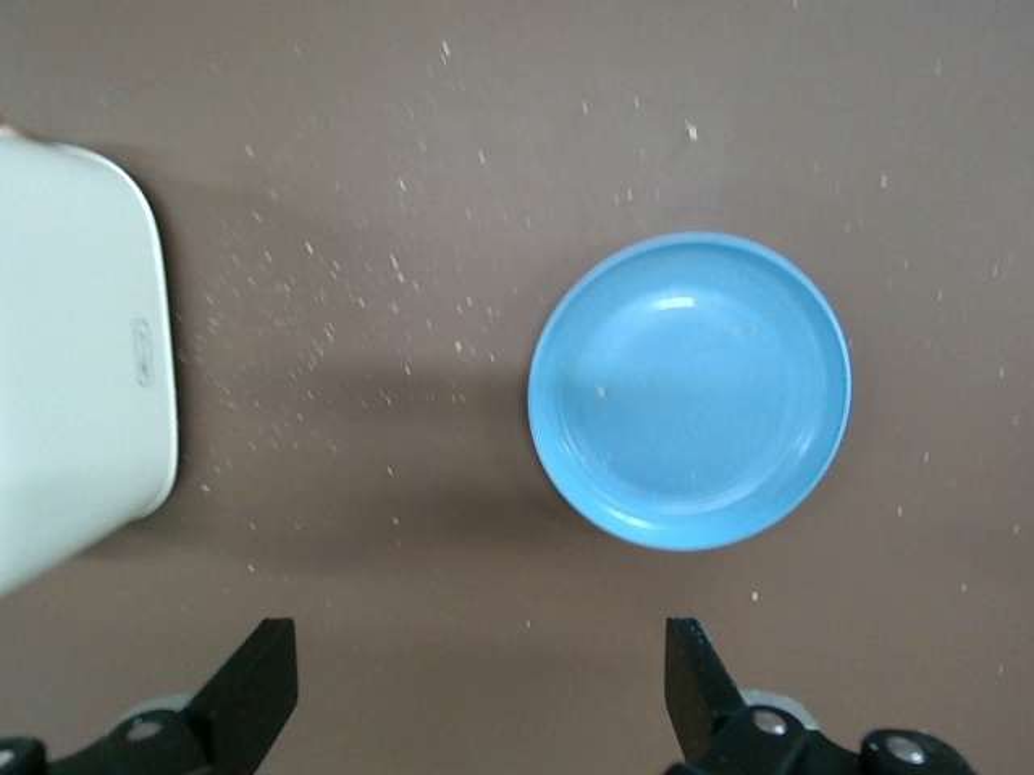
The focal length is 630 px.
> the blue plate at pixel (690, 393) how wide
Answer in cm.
around 19.8 cm
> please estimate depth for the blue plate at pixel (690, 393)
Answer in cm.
around 40.2 cm
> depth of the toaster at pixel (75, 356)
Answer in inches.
around 12.1 in
